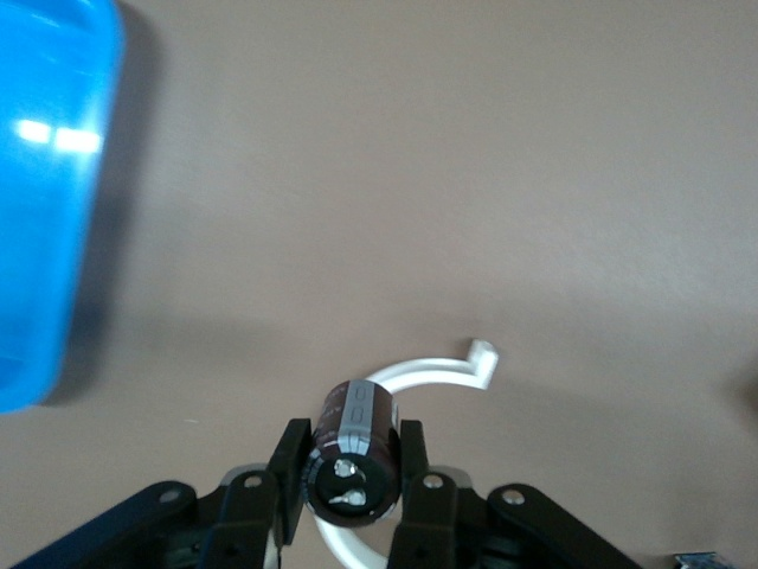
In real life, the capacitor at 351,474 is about 1.9 inches long.
